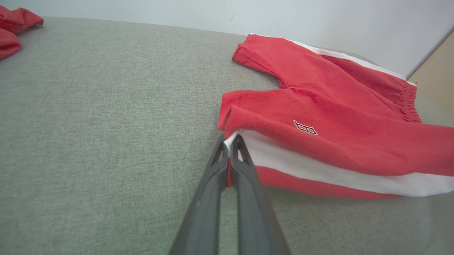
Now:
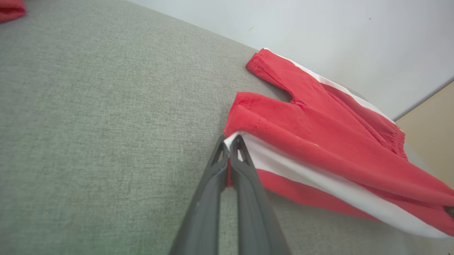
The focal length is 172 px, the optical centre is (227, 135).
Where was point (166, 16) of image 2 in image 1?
[144, 23]
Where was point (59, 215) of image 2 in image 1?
[62, 185]
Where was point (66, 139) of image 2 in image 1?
[62, 130]
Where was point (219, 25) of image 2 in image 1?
[199, 22]
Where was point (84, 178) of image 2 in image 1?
[79, 156]
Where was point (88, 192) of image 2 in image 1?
[83, 166]
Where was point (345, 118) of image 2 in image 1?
[332, 74]
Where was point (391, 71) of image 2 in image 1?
[390, 23]
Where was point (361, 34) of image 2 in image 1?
out of view
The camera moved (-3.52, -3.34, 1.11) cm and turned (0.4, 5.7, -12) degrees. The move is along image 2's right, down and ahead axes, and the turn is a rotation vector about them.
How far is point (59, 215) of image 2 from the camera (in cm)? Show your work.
Same point in image 1: (62, 185)
Lens distortion: too large to triangulate
Estimated depth ≈ 8.5 cm
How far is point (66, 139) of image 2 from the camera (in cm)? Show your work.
Same point in image 1: (62, 130)
Lens distortion: too large to triangulate
Estimated depth ≈ 10.5 cm
